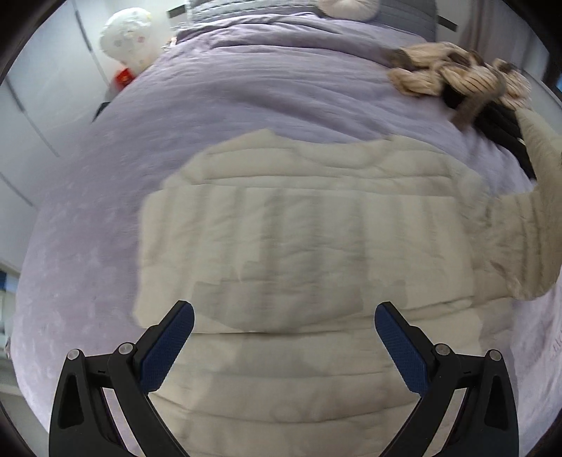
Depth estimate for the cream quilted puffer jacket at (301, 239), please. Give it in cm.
Maybe 19.0 centimetres.

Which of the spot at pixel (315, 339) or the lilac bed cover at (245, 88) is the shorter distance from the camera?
The spot at pixel (315, 339) is closer to the camera.

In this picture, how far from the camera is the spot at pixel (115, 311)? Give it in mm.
Roughly 194 millimetres.

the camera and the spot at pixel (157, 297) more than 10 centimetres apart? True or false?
True.

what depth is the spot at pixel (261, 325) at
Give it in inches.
6.2 inches or so.

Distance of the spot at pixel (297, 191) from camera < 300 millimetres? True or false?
True.

